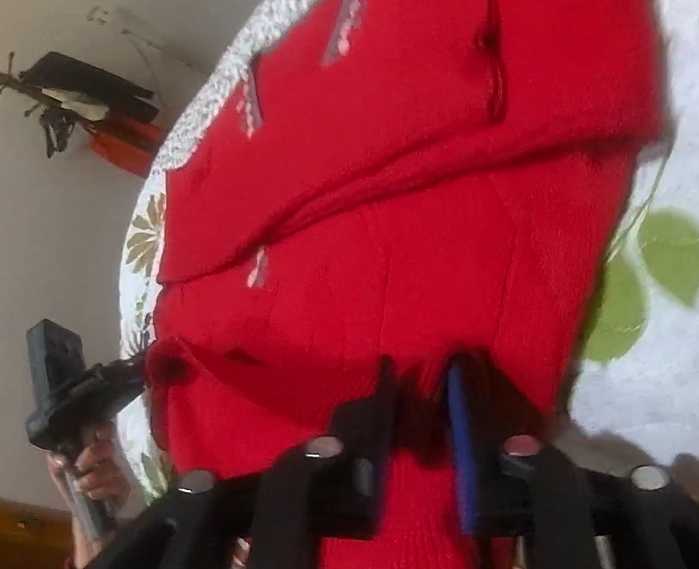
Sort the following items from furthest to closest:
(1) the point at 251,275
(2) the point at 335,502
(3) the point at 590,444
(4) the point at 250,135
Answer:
(4) the point at 250,135 > (1) the point at 251,275 > (3) the point at 590,444 > (2) the point at 335,502

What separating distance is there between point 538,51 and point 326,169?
0.401ft

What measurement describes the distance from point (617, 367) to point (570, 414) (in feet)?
0.06

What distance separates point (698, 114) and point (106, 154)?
243.3cm

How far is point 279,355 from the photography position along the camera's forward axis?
23.4 centimetres

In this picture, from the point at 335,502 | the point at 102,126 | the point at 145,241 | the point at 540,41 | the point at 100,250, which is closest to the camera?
the point at 335,502

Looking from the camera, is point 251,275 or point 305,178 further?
point 251,275

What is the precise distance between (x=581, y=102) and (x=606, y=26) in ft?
0.10

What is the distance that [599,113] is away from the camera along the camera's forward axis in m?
0.10

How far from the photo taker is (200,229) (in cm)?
37.8

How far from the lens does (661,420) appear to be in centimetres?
8.1

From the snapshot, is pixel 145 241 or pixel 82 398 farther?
pixel 145 241

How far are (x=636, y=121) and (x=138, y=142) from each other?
2360 millimetres

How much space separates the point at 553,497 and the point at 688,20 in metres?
0.14

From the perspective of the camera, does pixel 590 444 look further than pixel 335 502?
Yes

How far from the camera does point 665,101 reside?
0.09 metres

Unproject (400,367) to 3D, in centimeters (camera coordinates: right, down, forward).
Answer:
(1.9, 3.1, 15.3)

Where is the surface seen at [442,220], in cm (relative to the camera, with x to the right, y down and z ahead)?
(3.5, -2.4, 15.5)

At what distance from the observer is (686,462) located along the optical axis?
7.2 cm

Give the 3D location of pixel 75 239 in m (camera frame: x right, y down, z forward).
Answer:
(-1.545, -0.217, 1.949)

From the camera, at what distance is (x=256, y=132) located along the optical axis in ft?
1.12

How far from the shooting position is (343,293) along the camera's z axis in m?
0.20

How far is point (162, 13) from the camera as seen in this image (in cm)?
200.2
